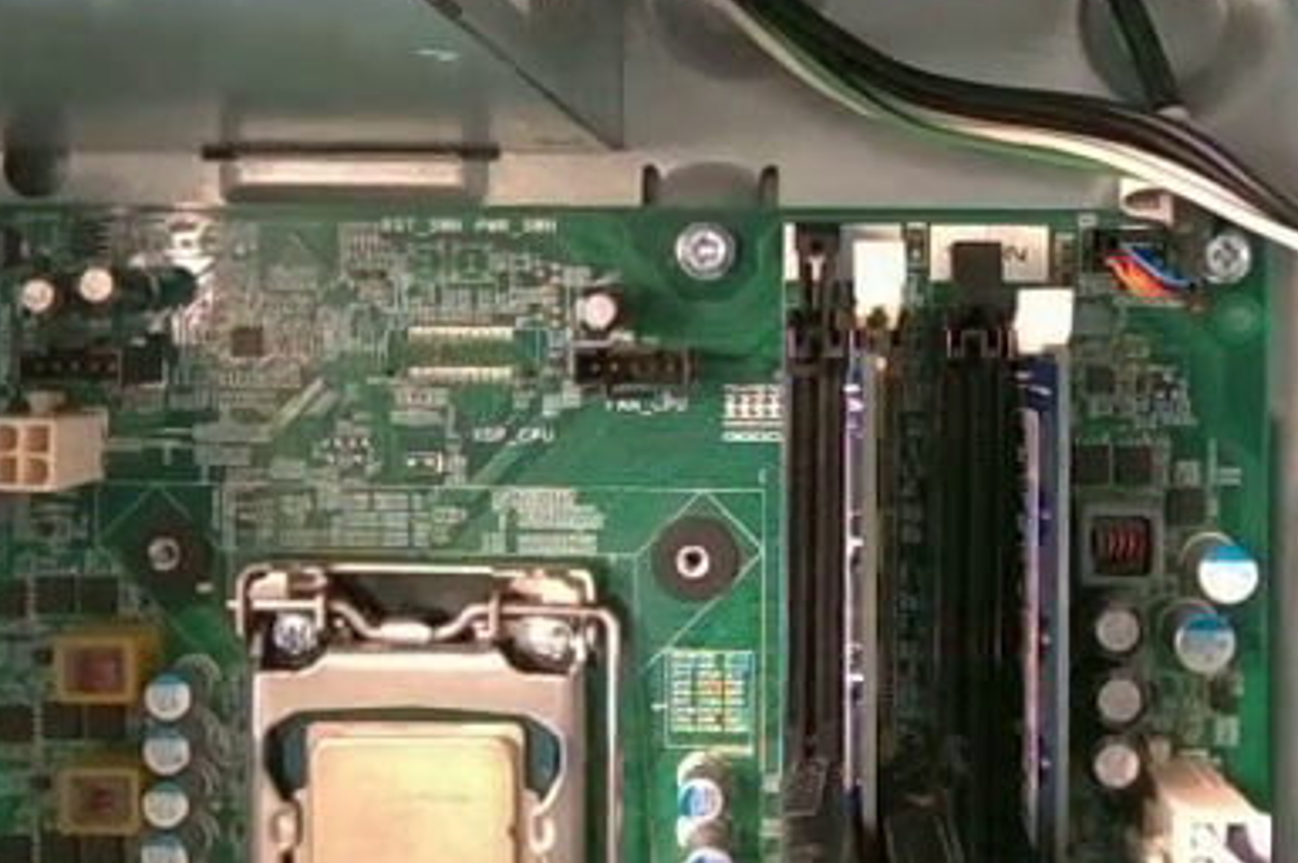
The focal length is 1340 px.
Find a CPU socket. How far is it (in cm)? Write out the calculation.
Pixel: (436, 800)
Opposite edges: (250, 797), (614, 779)
Size in pixels = sqrt((614 - 250)^2 + (797 - 779)^2) = 364 px
Actual size: about 5.0 cm
Distance = focal length * actual size / size in pixels = 1340 * 5.0 / 364 = 18.4 cm
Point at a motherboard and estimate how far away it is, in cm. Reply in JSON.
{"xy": [234, 605], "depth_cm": 18.5}
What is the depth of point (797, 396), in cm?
17.1
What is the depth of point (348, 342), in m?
0.189
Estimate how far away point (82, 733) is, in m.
0.187
